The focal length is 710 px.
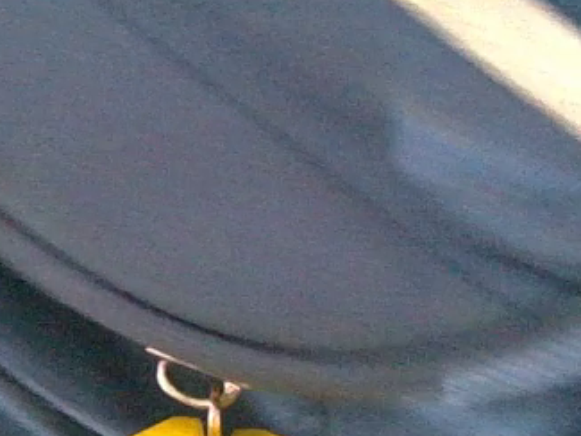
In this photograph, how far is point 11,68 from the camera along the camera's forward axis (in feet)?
0.329

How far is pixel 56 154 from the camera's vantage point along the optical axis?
9.8cm

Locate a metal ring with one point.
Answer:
(186, 388)

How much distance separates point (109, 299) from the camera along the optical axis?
0.097 metres

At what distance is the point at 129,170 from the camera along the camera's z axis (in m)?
0.097

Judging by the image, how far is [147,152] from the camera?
0.096m

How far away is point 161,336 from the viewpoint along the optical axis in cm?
9.5

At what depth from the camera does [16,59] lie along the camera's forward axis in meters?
0.100

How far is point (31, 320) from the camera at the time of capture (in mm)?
109
